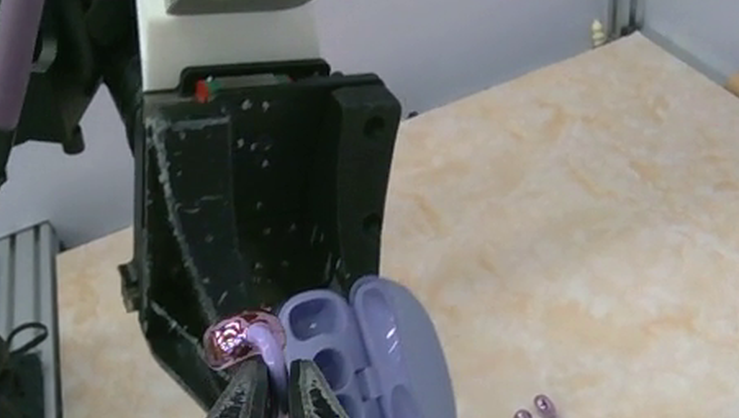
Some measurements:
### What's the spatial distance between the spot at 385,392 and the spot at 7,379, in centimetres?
48.5 cm

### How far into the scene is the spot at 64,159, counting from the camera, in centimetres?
76.3 cm

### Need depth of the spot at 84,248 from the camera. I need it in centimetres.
75.6 cm

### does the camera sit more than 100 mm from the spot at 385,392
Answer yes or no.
yes

